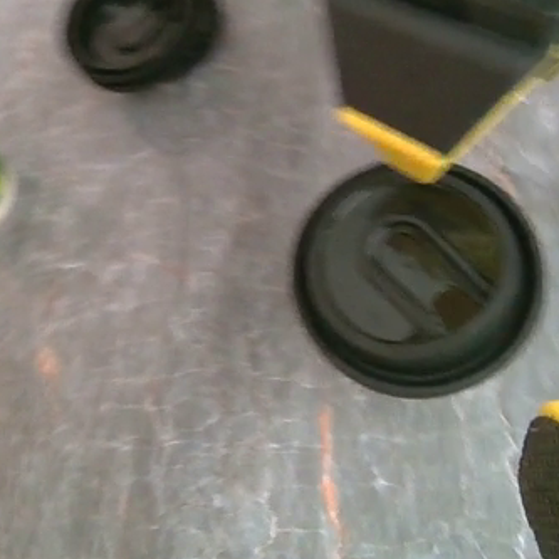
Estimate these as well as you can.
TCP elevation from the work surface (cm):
25.9
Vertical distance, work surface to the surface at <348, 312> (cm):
11.4
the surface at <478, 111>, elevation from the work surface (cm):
19.6
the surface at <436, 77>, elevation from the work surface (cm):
19.9
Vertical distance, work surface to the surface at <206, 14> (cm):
2.8
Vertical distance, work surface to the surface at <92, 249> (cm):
0.0
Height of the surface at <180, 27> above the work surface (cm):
3.9
